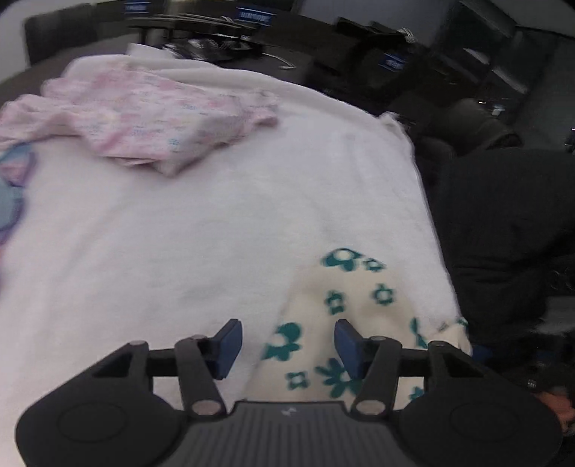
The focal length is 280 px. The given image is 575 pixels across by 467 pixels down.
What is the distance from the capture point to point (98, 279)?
163 mm

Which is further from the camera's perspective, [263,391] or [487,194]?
[487,194]

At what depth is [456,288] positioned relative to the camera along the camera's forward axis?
0.275 meters

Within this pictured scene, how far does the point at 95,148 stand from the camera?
0.232m

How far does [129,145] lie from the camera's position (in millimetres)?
243

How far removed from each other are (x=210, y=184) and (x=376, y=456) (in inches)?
10.22

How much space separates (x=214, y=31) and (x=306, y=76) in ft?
0.988

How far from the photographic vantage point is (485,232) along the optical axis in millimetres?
287

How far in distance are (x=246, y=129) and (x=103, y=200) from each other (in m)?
0.197

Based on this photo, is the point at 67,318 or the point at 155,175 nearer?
the point at 67,318

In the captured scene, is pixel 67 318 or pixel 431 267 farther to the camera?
pixel 431 267

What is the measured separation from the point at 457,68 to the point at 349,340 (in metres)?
4.149

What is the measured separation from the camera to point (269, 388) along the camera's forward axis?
0.486ft

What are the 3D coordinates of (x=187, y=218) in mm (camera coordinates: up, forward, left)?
(14, 226, 84)

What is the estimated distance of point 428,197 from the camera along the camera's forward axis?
1.313 ft

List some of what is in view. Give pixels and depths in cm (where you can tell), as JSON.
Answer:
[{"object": "towel-covered worktop", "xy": [214, 232], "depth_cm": 22.4}, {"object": "cream garment", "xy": [350, 319]}]

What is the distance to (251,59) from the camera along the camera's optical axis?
736mm

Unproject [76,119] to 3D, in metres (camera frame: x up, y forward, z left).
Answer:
(0.137, 0.234, 0.239)
